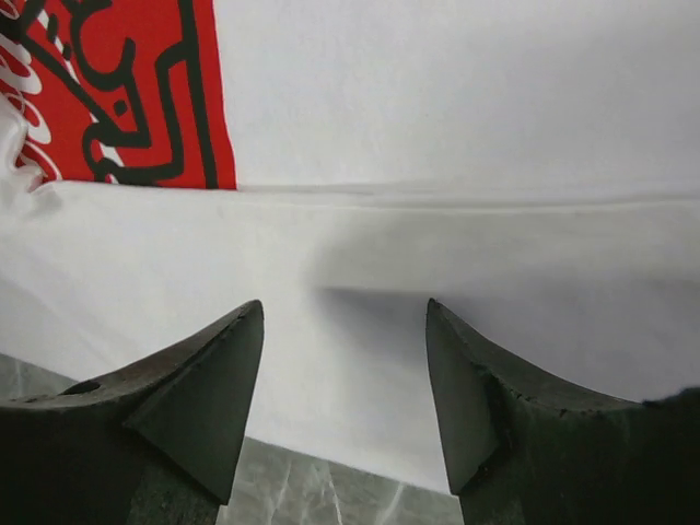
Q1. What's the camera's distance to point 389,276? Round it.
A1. About 16 centimeters.

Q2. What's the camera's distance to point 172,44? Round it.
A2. About 17 centimeters.

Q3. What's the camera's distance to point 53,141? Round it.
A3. About 22 centimeters.

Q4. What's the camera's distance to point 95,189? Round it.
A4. About 22 centimeters.

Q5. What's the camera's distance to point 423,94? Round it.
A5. About 13 centimeters.

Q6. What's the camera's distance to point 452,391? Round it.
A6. About 11 centimeters.

